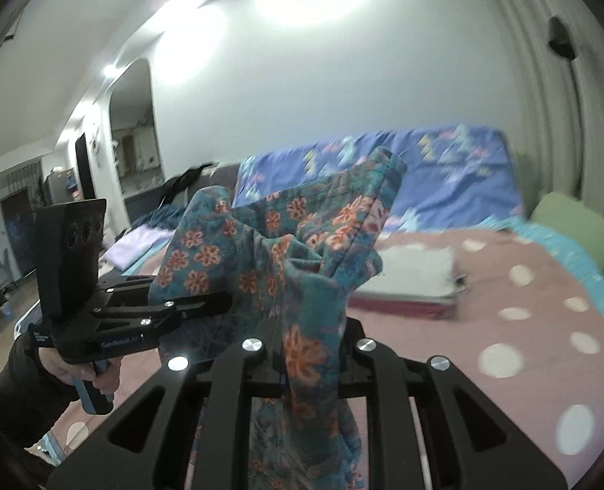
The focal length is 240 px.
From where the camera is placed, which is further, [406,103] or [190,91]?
[190,91]

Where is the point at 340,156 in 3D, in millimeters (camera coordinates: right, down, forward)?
(184, -430, 1111)

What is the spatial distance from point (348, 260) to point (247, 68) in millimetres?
1665

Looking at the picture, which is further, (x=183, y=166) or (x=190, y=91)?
(x=183, y=166)

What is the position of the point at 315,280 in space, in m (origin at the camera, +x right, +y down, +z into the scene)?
(0.004, 0.012, 0.083)

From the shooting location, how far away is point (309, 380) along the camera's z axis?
76 mm

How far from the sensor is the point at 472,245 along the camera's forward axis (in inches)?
23.17

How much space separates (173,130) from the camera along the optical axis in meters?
1.675

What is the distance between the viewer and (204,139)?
1.577 metres

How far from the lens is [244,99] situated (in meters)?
1.340

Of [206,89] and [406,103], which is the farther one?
[206,89]

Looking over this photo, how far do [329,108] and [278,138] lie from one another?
0.355 m

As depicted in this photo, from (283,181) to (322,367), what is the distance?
1.227 m

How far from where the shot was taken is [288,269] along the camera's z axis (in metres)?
0.092

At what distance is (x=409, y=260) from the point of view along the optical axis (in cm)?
53.6

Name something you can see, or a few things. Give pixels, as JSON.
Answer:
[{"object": "bed", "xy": [523, 313]}]

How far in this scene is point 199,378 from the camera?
0.069 meters

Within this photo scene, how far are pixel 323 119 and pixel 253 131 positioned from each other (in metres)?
0.469
